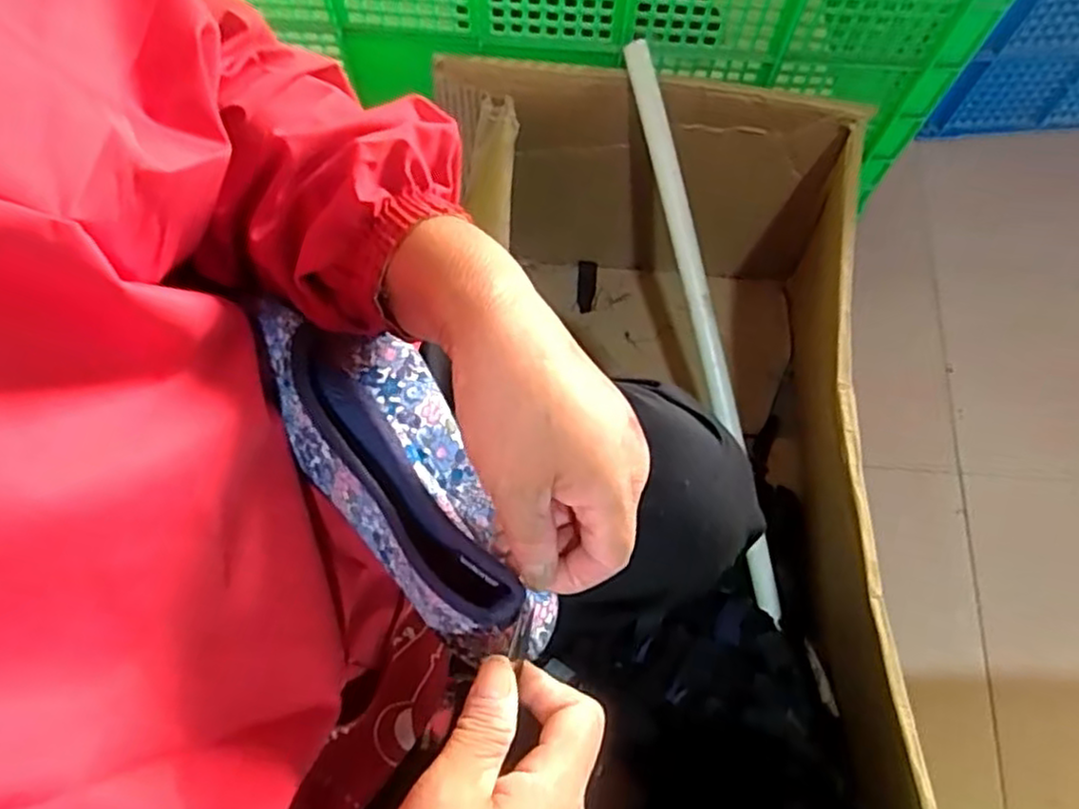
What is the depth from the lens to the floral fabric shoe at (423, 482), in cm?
36.0
